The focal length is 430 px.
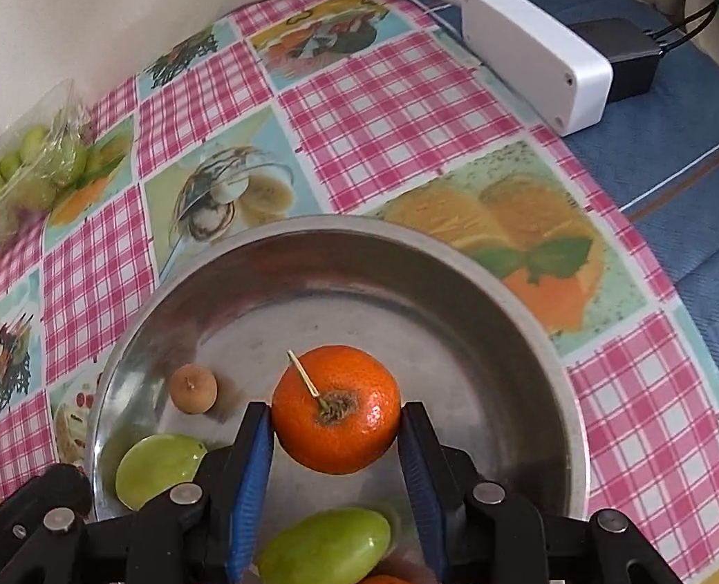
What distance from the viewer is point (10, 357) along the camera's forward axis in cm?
27.4

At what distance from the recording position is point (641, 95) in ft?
0.694

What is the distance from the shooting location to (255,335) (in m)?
0.215

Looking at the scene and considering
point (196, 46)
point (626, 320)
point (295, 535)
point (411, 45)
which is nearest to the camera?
point (295, 535)

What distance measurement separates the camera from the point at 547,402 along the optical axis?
14.2 cm

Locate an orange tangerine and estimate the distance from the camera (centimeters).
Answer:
[337,408], 10.5 centimeters

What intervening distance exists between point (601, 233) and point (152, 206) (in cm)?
28.7

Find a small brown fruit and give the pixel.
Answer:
[193,390]

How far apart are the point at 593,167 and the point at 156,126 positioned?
0.333 meters

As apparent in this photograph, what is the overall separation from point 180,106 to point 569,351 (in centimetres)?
34.4

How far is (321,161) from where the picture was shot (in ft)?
0.822

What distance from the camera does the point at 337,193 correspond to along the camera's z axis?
0.238 m

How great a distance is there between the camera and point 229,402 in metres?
0.206

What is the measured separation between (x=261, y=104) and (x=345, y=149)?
3.45 inches

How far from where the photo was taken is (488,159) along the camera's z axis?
0.723 feet

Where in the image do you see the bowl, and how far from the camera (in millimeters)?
(471, 349), 178 millimeters

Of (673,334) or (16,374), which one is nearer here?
(673,334)

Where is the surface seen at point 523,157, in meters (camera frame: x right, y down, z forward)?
(0.091, -0.075, 0.216)

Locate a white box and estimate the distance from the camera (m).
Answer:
(537, 51), 0.192 m

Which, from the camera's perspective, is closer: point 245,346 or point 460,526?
point 460,526

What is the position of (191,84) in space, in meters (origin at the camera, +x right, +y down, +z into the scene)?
(-0.150, -0.191, 0.333)
